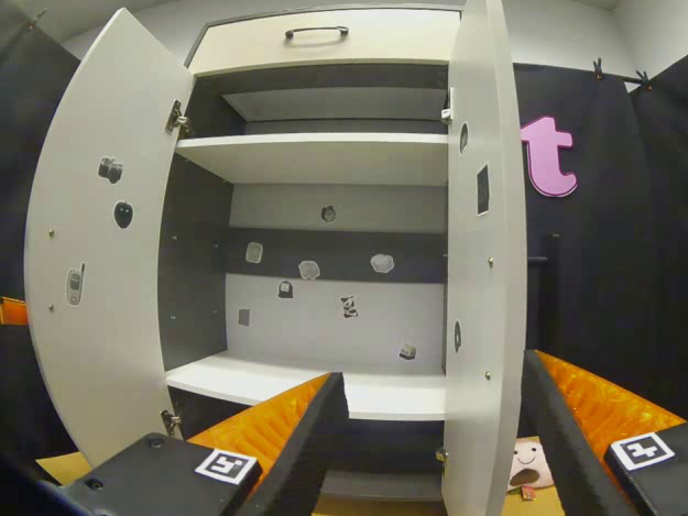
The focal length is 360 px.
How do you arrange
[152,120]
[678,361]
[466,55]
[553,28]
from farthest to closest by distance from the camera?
[553,28] → [678,361] → [152,120] → [466,55]

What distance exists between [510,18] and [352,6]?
1.51m

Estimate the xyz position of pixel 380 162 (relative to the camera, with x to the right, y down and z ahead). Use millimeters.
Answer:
(60, -189, 596)

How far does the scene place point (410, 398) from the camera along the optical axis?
53.2cm

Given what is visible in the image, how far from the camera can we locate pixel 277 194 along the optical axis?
0.82m

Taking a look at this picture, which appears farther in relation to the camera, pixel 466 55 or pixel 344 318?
pixel 344 318

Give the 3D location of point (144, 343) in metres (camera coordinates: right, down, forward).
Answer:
(-0.329, 0.161, 0.492)

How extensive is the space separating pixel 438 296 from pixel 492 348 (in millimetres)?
527

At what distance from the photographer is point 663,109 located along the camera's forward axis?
0.73 metres

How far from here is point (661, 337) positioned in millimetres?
728

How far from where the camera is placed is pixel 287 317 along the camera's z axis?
0.80m

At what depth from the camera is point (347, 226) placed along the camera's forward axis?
79.3 cm

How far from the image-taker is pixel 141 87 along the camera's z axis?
1.393 feet

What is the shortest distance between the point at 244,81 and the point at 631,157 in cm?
116.3

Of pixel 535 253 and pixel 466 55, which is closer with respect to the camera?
pixel 466 55

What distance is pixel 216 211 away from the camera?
749mm

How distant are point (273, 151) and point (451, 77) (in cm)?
31.1

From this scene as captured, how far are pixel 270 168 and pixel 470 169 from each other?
454 millimetres

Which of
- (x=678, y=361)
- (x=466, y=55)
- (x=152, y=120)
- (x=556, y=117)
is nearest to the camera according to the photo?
(x=466, y=55)

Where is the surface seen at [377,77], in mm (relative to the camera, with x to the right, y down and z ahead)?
(44, -357, 546)

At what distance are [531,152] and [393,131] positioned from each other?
47.6 centimetres

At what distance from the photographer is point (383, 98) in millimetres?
633
